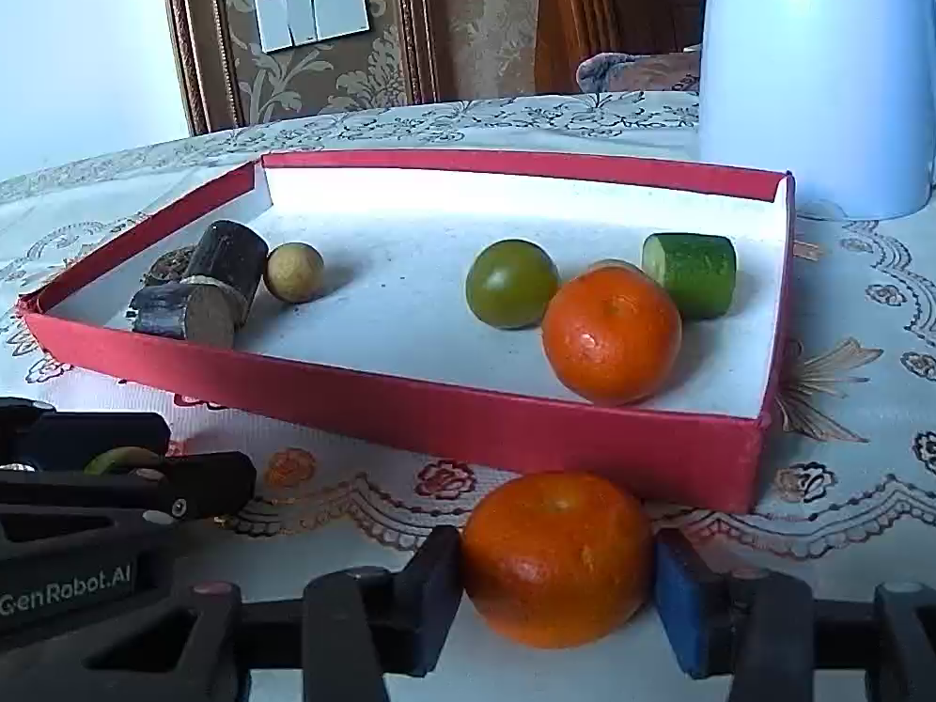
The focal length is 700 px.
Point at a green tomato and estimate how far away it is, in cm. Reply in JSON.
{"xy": [511, 285], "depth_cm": 25.1}
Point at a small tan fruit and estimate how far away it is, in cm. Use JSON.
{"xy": [295, 273], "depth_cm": 28.9}
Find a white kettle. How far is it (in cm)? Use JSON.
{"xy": [834, 22], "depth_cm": 31.4}
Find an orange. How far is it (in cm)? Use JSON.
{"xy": [558, 559], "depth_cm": 12.7}
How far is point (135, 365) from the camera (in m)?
0.241
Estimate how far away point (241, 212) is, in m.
0.390
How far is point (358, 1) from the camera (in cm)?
94.4
